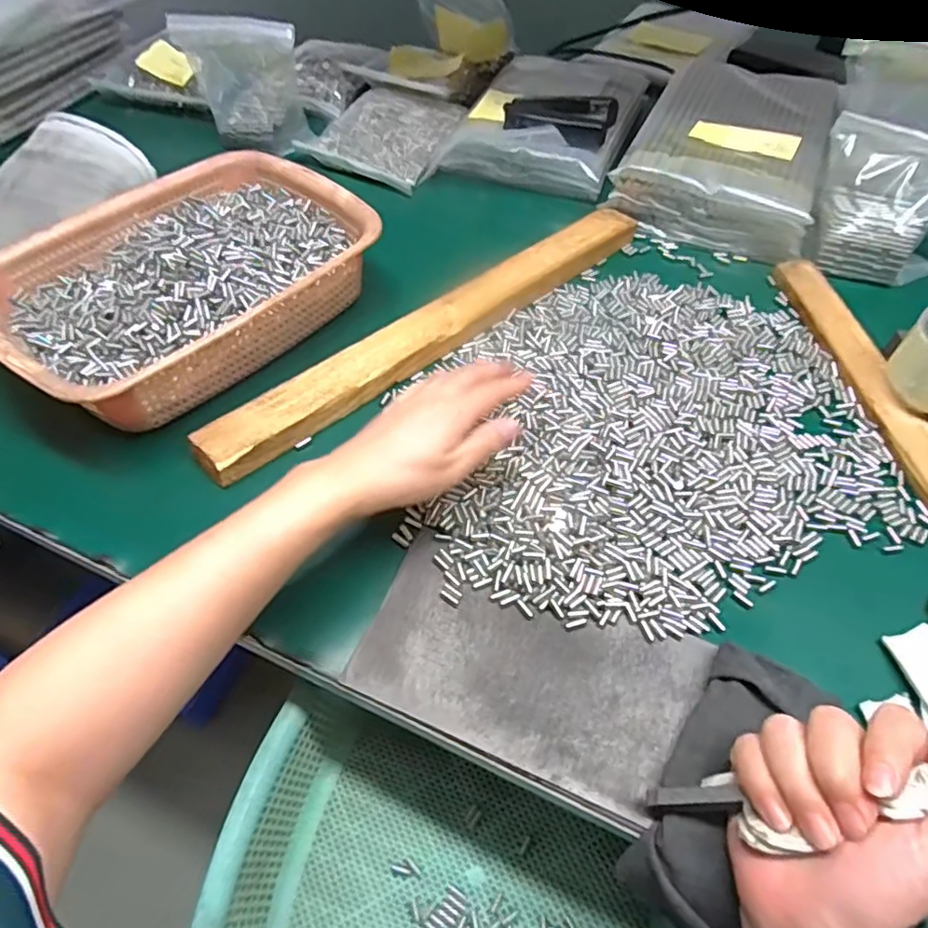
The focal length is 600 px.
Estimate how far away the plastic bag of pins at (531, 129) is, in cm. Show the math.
Edge pixels: (438, 167), (647, 80)
Physical size ~ 25.1 cm
Size in the image = sqrt((647 - 438)**2 + (167 - 80)**2) = 226 px
Distance = focal length * physical size / size in the image = 600 * 25.1 / 226 = 66.6 cm
